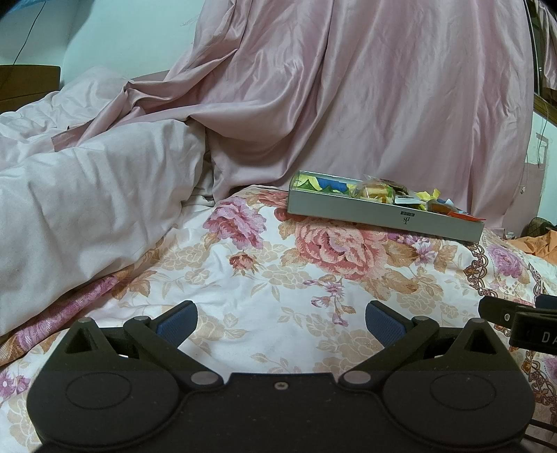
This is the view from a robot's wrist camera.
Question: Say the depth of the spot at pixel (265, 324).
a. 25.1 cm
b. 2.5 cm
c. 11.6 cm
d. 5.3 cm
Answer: a. 25.1 cm

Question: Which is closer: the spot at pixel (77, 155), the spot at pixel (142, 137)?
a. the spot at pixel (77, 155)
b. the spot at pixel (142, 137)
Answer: a. the spot at pixel (77, 155)

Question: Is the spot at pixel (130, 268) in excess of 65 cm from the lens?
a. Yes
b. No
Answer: b. No

